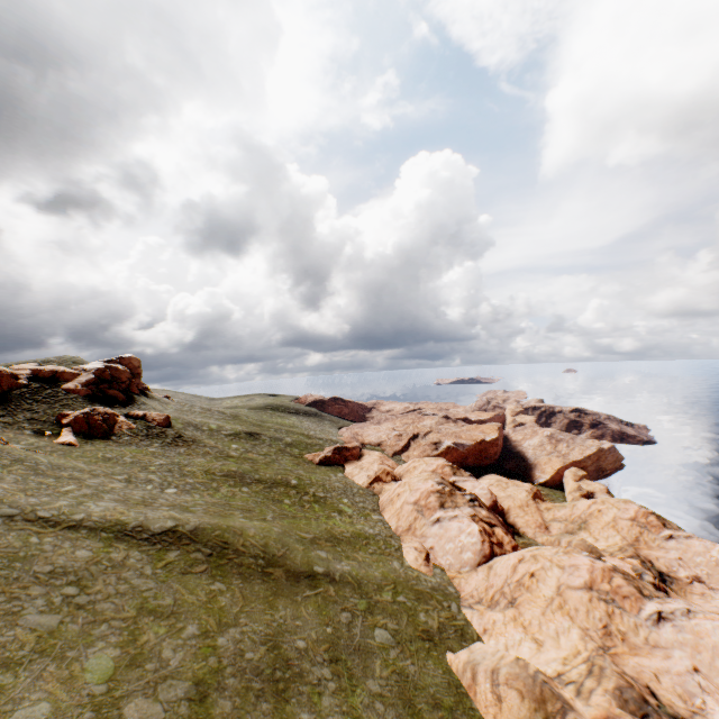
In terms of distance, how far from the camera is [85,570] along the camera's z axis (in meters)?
18.8

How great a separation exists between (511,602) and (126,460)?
4040cm

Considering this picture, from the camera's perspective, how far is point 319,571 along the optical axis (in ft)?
85.1

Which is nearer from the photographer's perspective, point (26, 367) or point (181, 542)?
point (181, 542)

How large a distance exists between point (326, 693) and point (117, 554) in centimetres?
1378

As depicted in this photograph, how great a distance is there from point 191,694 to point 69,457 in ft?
106

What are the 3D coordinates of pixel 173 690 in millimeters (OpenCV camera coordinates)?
(-7233, 12870, 13984)

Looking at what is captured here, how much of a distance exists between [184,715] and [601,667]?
68.3ft

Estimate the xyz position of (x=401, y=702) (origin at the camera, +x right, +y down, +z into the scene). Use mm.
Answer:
(2014, 16409, 17188)

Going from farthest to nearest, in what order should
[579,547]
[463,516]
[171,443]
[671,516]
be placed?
[671,516] > [171,443] > [579,547] > [463,516]

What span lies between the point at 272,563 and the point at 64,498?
48.4 ft

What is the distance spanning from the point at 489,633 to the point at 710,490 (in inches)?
3095

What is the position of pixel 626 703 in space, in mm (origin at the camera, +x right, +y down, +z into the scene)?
(12838, 16567, 17297)

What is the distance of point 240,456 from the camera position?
171ft

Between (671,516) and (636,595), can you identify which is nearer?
(636,595)

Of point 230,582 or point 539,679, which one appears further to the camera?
point 230,582

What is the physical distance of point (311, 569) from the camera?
25875mm

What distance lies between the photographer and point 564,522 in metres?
49.0

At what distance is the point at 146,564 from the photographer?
2088 cm

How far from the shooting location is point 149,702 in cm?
1319

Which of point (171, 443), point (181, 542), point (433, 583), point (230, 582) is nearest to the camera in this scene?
point (230, 582)

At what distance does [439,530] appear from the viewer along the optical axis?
118 feet

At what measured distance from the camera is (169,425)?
5241 cm
